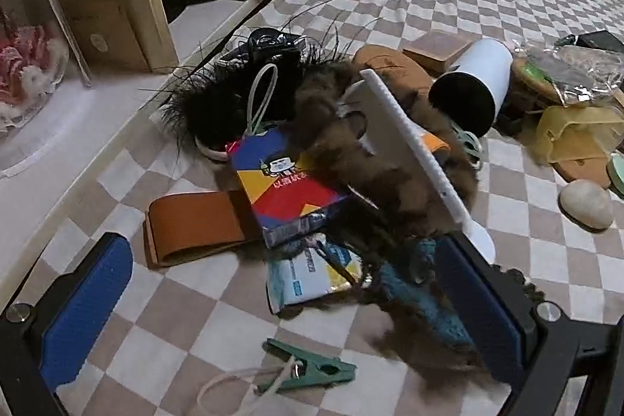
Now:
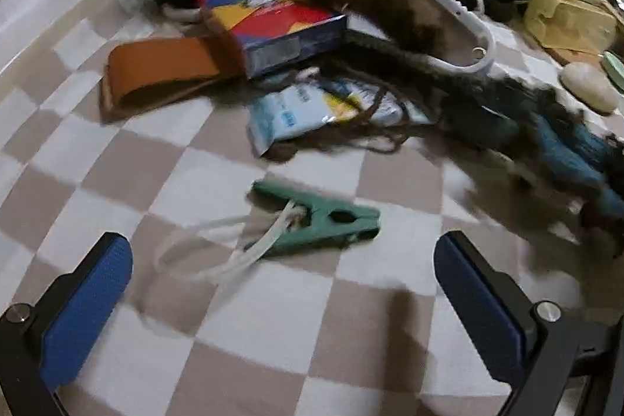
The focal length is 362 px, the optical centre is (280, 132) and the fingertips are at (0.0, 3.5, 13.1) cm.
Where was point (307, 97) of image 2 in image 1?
[313, 267]
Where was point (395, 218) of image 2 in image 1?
[370, 366]
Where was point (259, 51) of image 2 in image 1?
[276, 231]
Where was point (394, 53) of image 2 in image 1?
[387, 225]
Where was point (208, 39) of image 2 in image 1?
[235, 194]
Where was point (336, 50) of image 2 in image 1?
[341, 219]
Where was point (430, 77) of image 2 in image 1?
[410, 255]
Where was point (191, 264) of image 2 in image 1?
[220, 394]
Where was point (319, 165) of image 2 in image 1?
[318, 321]
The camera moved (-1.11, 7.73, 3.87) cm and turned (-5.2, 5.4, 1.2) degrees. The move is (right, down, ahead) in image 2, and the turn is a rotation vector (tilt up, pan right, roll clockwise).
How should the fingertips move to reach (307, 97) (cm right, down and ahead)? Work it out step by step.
Match in image 1: (313, 267)
Lens distortion: small
Without the rotation = (313, 267) rotated by (5.2, -5.4, -1.2) degrees = (281, 230)
Parallax in y = 230 − 97 = 133 px
Pixels from centre = 230 − 132 = 98 px
Depth = (focal length × move down − pixels from centre × move ahead) ÷ parallax = (362 × 7.73 − 98 × 3.87) ÷ 133 = (2798.26 − 379.26) ÷ 133 = 2419 ÷ 133 = 18.2 cm
Right of the camera = (x − centre x) × depth ÷ focal length = (307 − 280) × 18.2 ÷ 362 = 1.4 cm
Down from the camera = (y − centre y) × depth ÷ focal length = (97 − 132) × 18.2 ÷ 362 = -1.8 cm
Offset = (right, down, depth) − fingertips = (1.4, -1.8, 18.2) − (0.0, 3.5, 13.1) = (1.4, -5.3, 5.1) cm
Would the fingertips close on that exact spot? no
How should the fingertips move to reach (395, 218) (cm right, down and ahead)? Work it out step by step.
Match in image 1: (370, 366)
Lens distortion: too large to triangulate
Depth by eye ≈ 14.2 cm
Right of the camera ≈ 4.8 cm
Down from the camera ≈ 3.6 cm
Offset = (right, down, depth) − fingertips = (4.8, 3.6, 14.2) − (0.0, 3.5, 13.1) = (4.8, 0.1, 1.1) cm
Would the fingertips close on that exact spot? maybe
